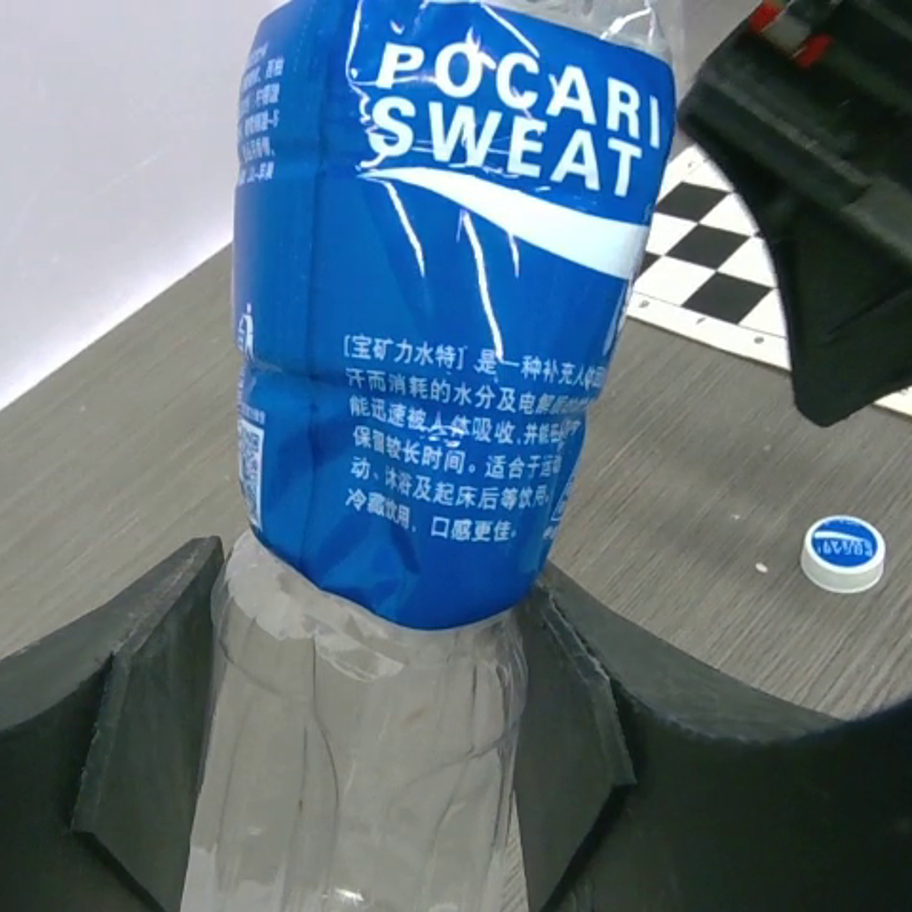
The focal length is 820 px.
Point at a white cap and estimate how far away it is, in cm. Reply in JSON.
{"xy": [840, 555], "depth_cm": 34.2}
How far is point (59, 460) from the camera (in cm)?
57.5
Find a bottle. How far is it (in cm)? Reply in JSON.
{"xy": [460, 124], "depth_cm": 8.7}
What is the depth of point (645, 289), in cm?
49.8
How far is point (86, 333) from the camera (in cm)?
67.8
